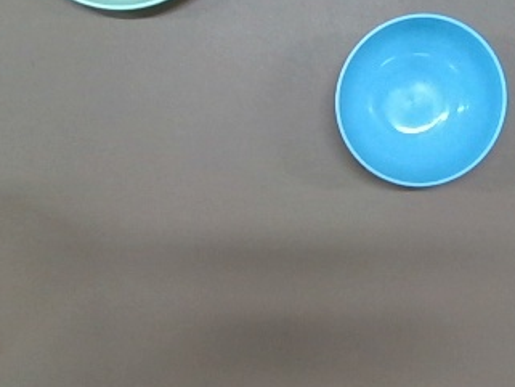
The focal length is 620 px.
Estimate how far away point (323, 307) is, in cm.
57.1
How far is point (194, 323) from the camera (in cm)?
57.6
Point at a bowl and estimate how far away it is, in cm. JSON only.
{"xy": [421, 85], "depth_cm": 52.3}
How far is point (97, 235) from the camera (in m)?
0.562
